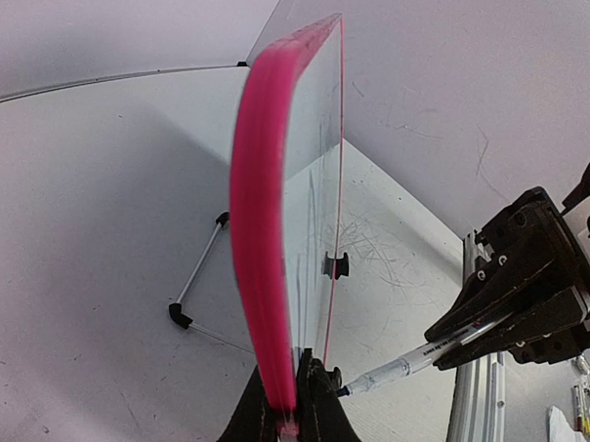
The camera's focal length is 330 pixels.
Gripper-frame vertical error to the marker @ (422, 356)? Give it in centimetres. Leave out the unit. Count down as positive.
3.0
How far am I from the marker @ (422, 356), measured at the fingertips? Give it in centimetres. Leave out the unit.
6.9
